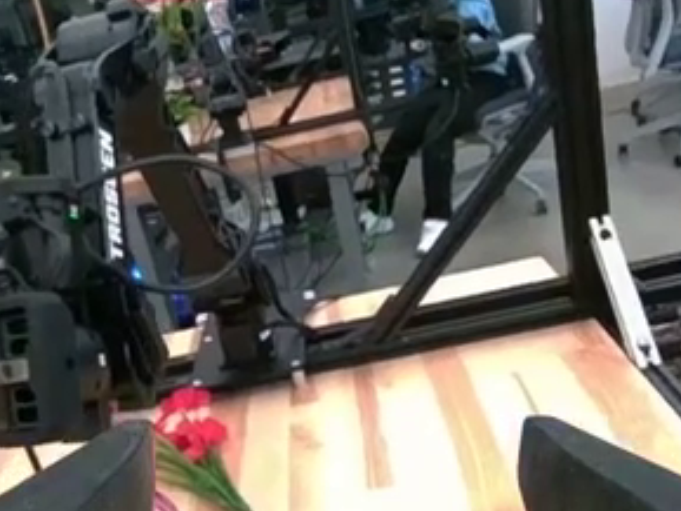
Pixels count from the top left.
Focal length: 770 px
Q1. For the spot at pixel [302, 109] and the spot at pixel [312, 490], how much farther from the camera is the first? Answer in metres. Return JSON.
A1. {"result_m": 1.661}

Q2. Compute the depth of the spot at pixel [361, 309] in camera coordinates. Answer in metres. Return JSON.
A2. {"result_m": 0.919}

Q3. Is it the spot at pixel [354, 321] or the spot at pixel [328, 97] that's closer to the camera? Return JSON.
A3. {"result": "spot at pixel [354, 321]"}

